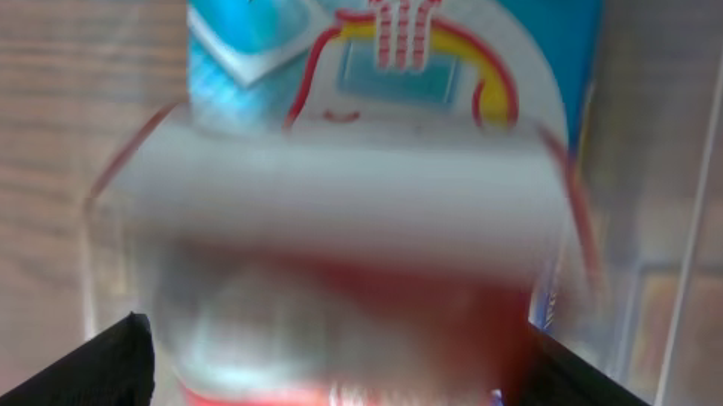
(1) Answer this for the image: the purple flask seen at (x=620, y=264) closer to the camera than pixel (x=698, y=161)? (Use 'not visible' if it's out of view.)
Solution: not visible
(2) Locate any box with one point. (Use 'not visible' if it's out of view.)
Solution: (x=344, y=269)
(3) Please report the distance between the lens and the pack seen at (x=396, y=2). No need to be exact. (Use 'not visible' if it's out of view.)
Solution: 12cm
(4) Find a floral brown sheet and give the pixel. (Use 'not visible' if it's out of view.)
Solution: not visible
